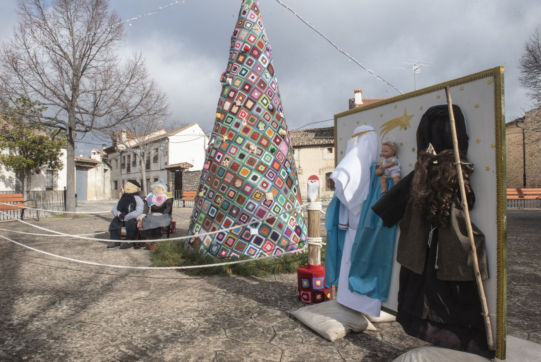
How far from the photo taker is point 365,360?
2.21m

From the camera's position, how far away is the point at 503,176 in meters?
1.79

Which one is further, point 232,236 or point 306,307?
point 232,236

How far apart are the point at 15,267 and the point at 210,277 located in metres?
3.12

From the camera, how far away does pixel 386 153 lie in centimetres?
244

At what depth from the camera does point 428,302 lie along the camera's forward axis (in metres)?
2.00

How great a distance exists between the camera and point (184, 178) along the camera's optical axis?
81.7ft

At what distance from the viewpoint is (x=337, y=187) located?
2.65 meters

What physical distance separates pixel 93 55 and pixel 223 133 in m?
10.4

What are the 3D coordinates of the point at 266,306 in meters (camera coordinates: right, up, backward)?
(-0.04, -1.24, -3.24)

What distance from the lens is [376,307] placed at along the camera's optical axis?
8.11 feet

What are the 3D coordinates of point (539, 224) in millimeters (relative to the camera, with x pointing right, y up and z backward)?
(7411, -1193, -9094)

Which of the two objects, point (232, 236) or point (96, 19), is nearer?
point (232, 236)

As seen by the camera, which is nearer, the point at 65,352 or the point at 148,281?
the point at 65,352

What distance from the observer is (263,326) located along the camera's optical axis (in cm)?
277

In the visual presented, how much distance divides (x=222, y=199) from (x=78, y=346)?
2452mm

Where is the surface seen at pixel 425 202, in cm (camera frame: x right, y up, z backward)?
(94, -13, -199)

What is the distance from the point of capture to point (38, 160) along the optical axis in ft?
58.6

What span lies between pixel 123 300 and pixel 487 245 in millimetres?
3333

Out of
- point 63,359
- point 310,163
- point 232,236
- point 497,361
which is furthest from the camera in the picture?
point 310,163

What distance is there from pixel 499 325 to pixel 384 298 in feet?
2.50

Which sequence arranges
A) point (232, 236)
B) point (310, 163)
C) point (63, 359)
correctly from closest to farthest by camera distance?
point (63, 359)
point (232, 236)
point (310, 163)

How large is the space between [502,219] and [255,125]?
11.0 feet
